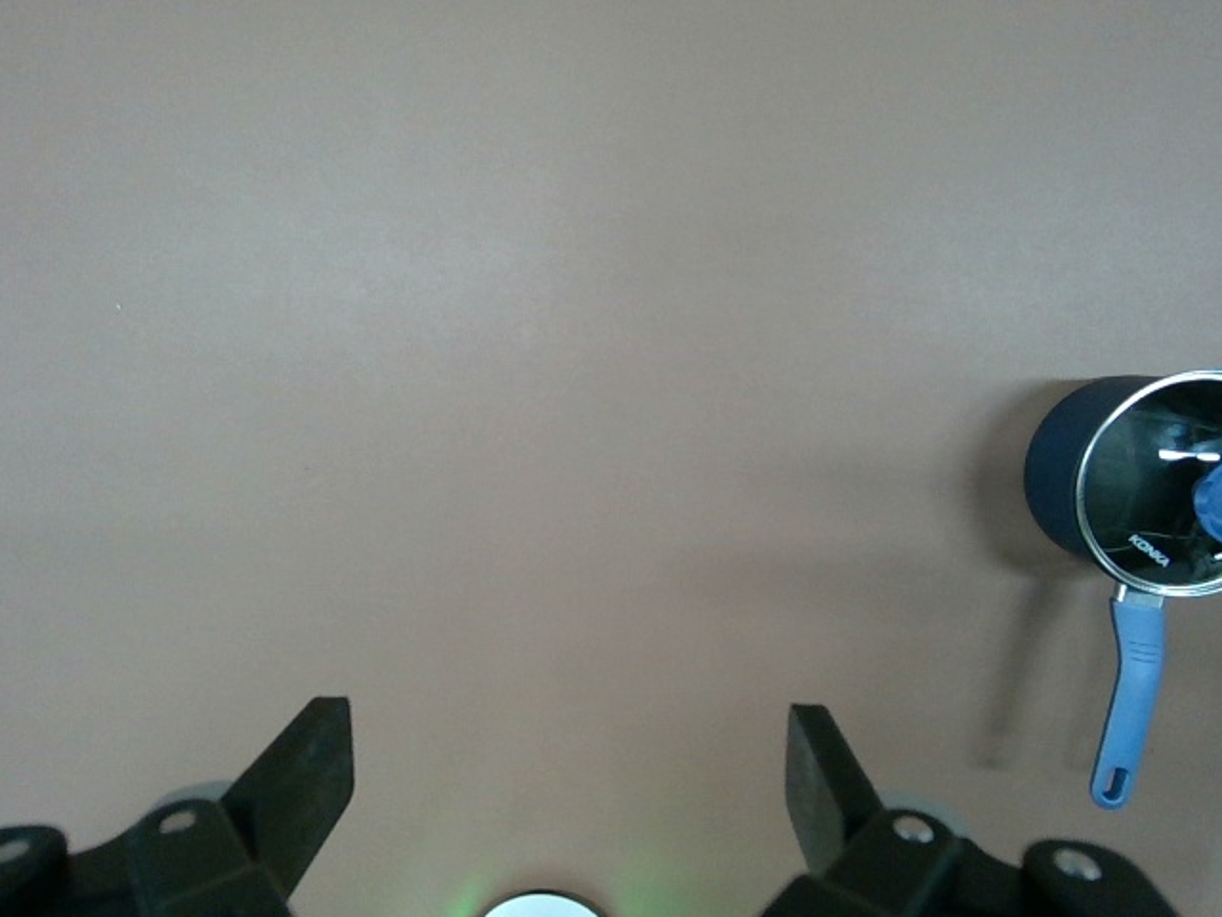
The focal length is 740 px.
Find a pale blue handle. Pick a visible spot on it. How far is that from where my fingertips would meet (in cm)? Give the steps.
Where the fingertips would meet: pixel (570, 746), depth ≈ 16.4 cm
Pale blue handle: pixel (1135, 610), depth ≈ 56.6 cm
Forward = object depth - fingertip depth = 56.6 - 16.4 = 40.2 cm
Right of the fingertips ≈ 41.0 cm
Down from the fingertips ≈ 4.9 cm
Straight-line distance = √(forward² + right² + down²) = √(40.2² + 41.0² + 4.9²) = 57.6 cm
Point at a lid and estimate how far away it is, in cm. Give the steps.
Location: (1148, 478)
Edge pixels: (1149, 386), (1149, 589)
Size in the image = 589 - 386 = 203 px
True size ≈ 16.1 cm
Depth = focal length × true size / size in the image = 740 × 16.1 / 203 = 58.7 cm
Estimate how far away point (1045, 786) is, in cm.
67.3
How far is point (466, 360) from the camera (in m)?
0.62
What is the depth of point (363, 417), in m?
0.63
